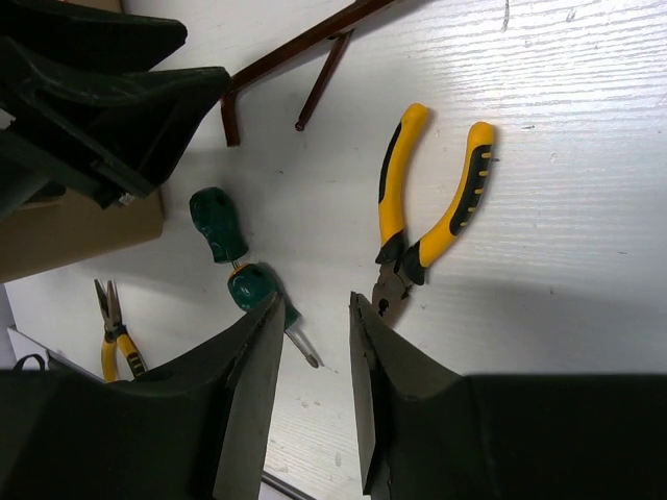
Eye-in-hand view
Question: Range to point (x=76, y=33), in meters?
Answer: 0.203 meters

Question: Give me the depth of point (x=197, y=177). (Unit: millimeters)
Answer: 358 millimeters

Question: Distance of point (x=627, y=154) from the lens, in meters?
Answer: 0.179 meters

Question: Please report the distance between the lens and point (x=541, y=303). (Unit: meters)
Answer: 0.217 meters

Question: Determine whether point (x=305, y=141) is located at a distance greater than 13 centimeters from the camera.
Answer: Yes

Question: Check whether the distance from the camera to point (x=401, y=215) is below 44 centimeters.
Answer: Yes

